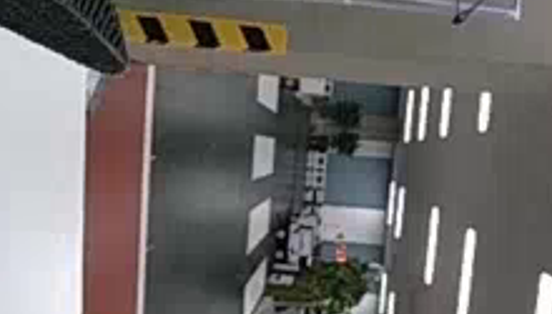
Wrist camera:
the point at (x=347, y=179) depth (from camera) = 11464 mm.
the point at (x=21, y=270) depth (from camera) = 408 mm.
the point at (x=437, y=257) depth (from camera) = 7997 mm.
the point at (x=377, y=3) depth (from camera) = 1867 mm.
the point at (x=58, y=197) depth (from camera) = 455 mm.
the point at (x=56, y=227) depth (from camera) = 453 mm.
